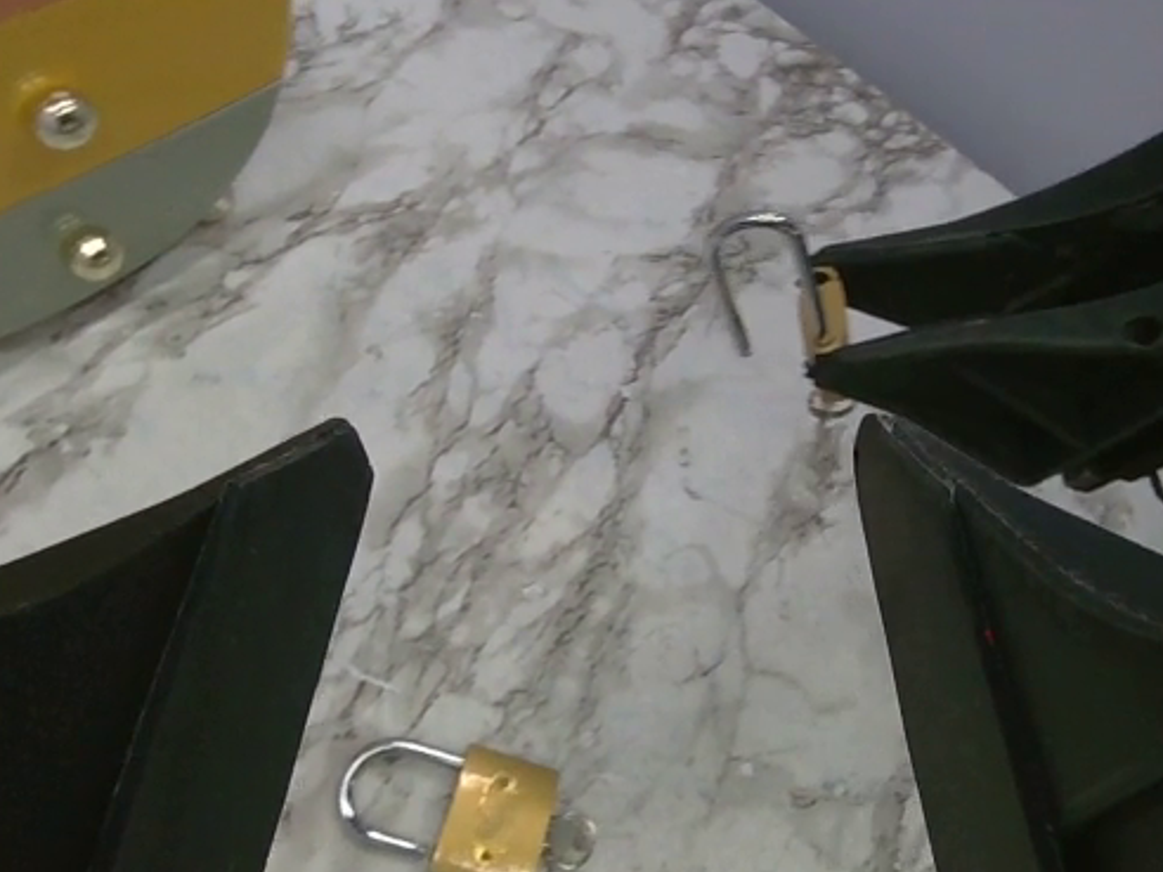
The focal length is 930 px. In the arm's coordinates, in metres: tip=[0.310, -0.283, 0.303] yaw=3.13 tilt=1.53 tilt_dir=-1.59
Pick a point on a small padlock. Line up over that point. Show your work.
Small padlock: at (499, 830)
Spot straight below the gripper: (409, 790)
Offset right in the picture ~ 0.035 m
Offset up in the picture ~ -0.015 m
Picture right, in the arm's axes = (cos(yaw), sin(yaw)) = (cos(3.13), sin(3.13)) = (-1.000, 0.012)
Picture up, in the arm's axes = (-sin(yaw), cos(yaw)) = (-0.012, -1.000)
Move = offset right * picture right + offset up * picture up = 0.035 * (-1.000, 0.012) + (-0.015) * (-0.012, -1.000) = (-0.035, 0.015) m
New position = tip + move = (0.310, -0.283) + (-0.035, 0.015) = (0.275, -0.268) m
Length of the move = sqrt((-0.035)**2 + 0.015**2) = 0.038 m
Already lined up (within 0.02 m)? 0.038 >= 0.02, so no
